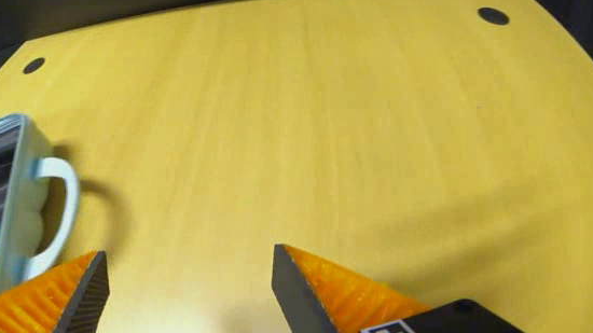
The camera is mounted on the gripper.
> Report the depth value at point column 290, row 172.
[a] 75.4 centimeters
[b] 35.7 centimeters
b
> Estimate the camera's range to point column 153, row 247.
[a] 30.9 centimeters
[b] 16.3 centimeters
a
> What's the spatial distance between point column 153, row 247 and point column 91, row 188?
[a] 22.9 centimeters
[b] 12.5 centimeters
b
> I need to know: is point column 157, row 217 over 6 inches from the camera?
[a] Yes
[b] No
a
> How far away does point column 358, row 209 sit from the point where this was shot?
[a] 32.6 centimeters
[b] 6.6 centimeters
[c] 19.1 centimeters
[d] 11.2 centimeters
a
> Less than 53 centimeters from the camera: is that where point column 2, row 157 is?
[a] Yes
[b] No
a
